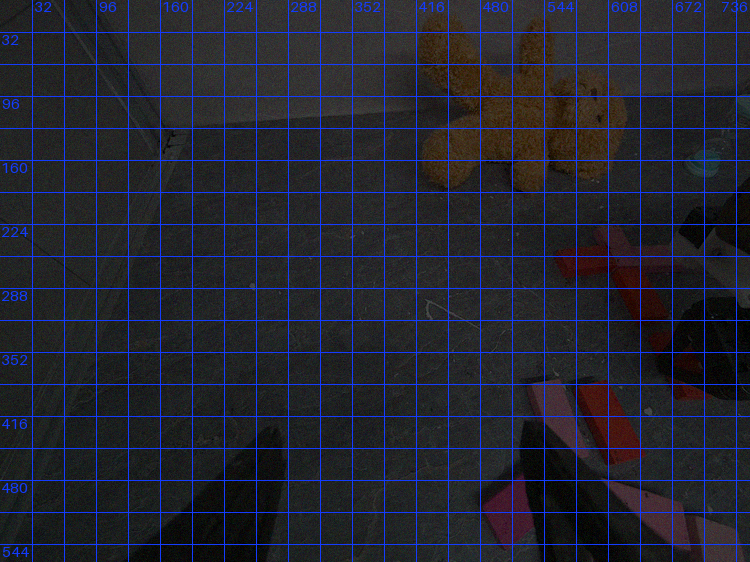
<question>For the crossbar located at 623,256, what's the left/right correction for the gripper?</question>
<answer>26.1 cm right</answer>
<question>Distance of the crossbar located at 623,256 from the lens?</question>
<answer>approx. 37.0 cm</answer>
